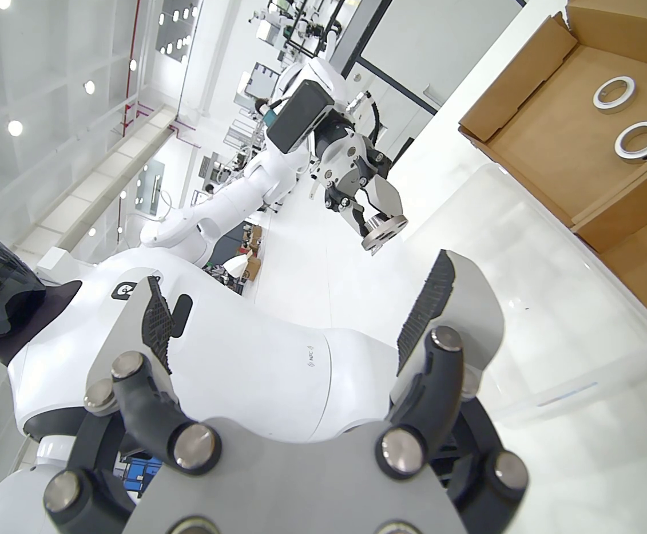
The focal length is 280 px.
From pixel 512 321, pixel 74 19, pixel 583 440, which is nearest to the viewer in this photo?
pixel 583 440

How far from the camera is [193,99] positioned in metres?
4.459

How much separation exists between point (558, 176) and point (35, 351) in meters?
0.754

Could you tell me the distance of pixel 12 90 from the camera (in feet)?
8.882

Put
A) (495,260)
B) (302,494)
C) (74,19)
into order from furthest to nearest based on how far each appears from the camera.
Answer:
(74,19) → (495,260) → (302,494)

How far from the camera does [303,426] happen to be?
1.377 feet

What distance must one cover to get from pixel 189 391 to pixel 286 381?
14.5cm

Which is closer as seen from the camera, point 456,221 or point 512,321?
point 512,321

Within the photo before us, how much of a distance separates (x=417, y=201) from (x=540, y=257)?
1.132ft

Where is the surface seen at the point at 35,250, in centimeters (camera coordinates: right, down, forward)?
(-420.3, -22.8, 351.1)

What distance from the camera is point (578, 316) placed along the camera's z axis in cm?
32.4

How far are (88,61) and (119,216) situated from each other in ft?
8.760

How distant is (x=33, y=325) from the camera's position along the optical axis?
1.112 feet

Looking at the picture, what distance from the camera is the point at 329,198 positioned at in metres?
0.350

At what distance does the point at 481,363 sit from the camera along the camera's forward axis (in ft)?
0.263

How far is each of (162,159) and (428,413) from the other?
6121 millimetres

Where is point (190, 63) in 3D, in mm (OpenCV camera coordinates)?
(-2188, -3338, 4136)

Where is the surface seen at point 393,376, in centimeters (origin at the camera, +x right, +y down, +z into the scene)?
(12.2, 20.0, 50.8)

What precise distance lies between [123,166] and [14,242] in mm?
1942

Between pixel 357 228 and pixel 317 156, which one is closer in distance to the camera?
pixel 357 228

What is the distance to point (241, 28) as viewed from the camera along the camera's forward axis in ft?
12.720

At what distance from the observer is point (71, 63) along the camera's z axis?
3.317 metres

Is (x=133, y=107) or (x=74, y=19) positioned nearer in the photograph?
(x=74, y=19)
